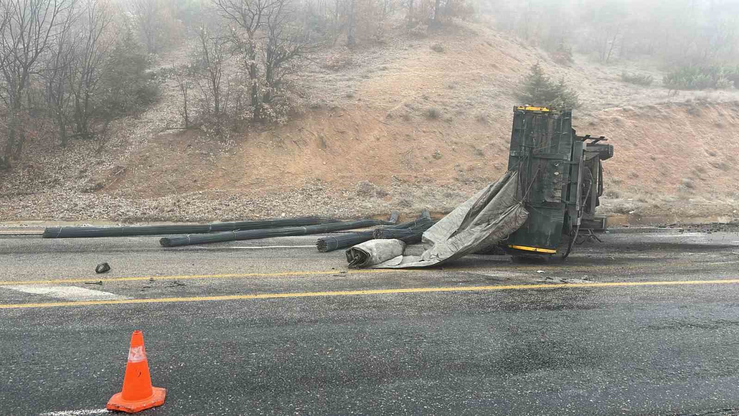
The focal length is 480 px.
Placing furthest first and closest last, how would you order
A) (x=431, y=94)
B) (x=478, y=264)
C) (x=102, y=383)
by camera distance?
(x=431, y=94), (x=478, y=264), (x=102, y=383)

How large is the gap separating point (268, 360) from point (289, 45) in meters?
19.5

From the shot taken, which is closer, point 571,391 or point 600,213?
point 571,391

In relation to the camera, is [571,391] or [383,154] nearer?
[571,391]

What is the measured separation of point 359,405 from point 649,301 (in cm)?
421

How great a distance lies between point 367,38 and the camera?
31.0 meters

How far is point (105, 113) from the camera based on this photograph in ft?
67.5

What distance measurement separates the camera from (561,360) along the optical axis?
408 centimetres

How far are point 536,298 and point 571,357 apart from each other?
5.54ft

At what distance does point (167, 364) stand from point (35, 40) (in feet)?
61.5

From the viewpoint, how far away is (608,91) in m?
29.2

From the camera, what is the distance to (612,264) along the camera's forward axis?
26.9ft

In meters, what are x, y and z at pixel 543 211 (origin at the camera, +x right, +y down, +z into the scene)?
(2.90, 0.06, 8.04)

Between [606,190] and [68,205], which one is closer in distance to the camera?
[68,205]

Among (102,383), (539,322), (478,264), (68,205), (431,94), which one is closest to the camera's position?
(102,383)

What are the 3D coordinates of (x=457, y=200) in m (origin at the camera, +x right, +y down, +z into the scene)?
(3.11, -0.25, 17.02)

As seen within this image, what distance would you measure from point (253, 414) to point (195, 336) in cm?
149

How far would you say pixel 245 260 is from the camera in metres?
8.07

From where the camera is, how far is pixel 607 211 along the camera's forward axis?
15.8 m

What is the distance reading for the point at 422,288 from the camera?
6.20 meters

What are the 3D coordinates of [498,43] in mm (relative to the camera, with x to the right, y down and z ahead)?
(8599, -10976, 32219)

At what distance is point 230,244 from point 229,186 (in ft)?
25.1

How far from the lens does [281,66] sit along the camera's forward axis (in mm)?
21359
